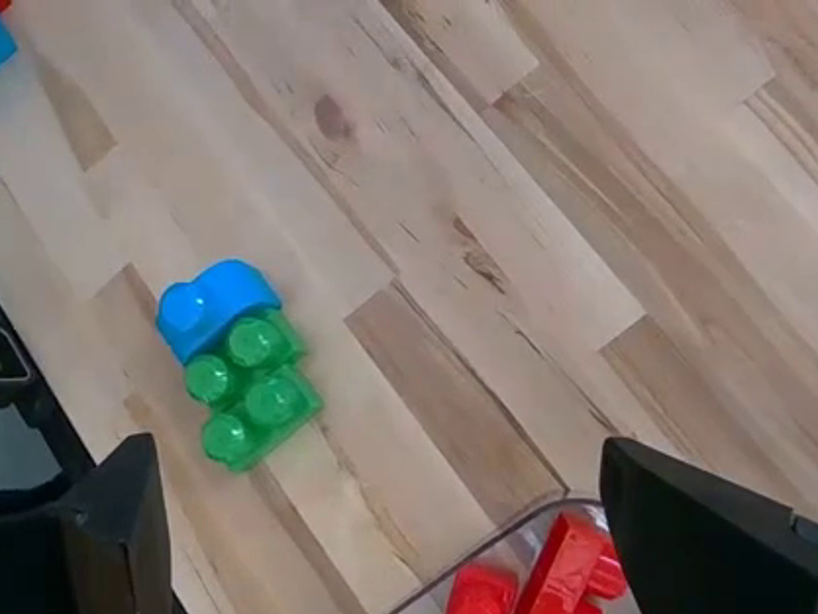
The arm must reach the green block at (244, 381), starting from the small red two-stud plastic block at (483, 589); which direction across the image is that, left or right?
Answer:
Left
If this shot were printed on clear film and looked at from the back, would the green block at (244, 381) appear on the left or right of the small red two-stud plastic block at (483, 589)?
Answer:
Right
